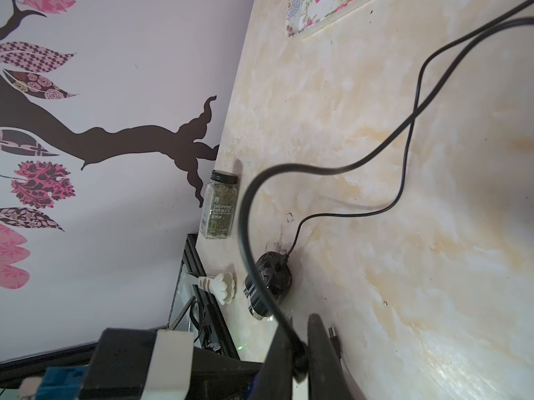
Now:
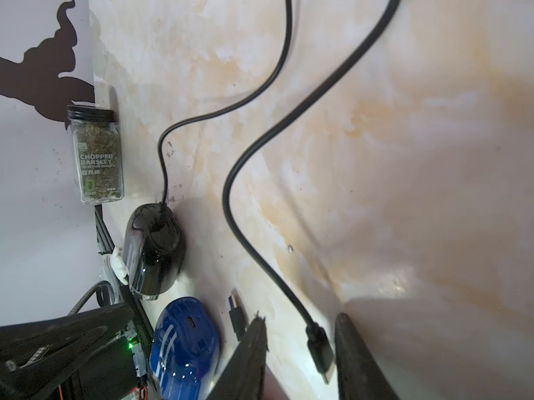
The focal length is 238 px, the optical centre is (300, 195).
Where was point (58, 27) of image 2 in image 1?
[203, 111]
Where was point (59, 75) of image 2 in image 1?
[194, 141]
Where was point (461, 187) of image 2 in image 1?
[492, 291]
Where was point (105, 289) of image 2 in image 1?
[195, 305]
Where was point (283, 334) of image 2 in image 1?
[371, 359]
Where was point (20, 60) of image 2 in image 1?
[176, 131]
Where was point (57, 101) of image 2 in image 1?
[188, 157]
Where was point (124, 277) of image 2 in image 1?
[224, 299]
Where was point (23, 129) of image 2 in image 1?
[163, 175]
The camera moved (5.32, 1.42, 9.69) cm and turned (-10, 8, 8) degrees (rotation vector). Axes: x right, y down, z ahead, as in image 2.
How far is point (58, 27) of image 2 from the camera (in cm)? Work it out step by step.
In image 1: (203, 111)
Lens distortion: small, but non-square pixels can throw off triangulation
Depth by eye ≈ 36.0 cm
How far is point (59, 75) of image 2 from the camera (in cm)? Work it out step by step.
In image 1: (194, 141)
Lens distortion: small, but non-square pixels can throw off triangulation
Depth by eye ≈ 38.0 cm
